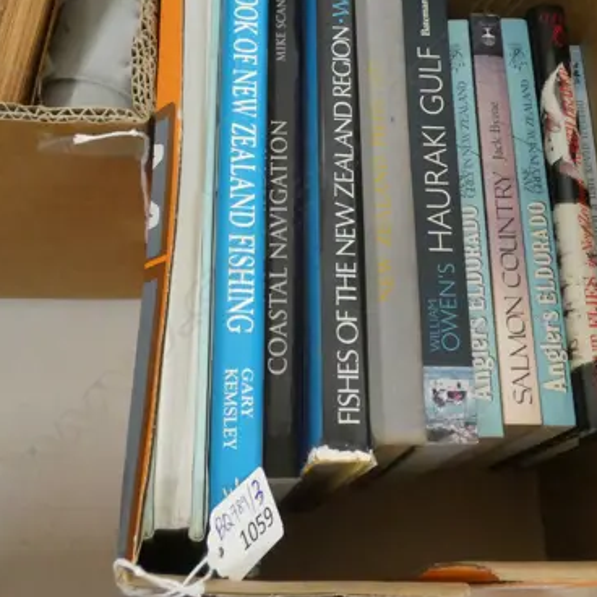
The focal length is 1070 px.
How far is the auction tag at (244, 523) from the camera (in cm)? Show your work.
Edge pixels: (207, 564), (273, 497)
Real span ~ 3.0 cm
Span in pixels = sqrt((273 - 207)**2 + (564 - 497)**2) = 94 px
Distance = focal length * real span / span in pixels = 1070 * 3.0 / 94 = 34.1 cm
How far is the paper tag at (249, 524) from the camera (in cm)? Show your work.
Edge pixels: (273, 497), (207, 564)
Real span ~ 3.0 cm
Span in pixels = sqrt((273 - 207)**2 + (564 - 497)**2) = 94 px
Distance = focal length * real span / span in pixels = 1070 * 3.0 / 94 = 34.1 cm
